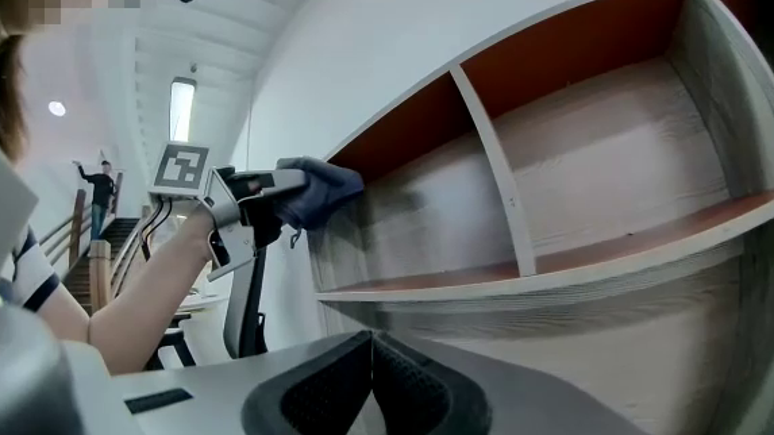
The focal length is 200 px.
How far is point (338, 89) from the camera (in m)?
0.51
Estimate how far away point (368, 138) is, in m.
0.27
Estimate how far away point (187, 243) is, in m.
0.18
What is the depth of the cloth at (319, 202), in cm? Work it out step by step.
Real span ≈ 9.8 cm
Edge pixels: (319, 161), (319, 227)
Span in the image = 227 - 161 = 66 px
Depth = focal length · real span / span in the image = 200 · 9.8 / 66 = 29.7 cm
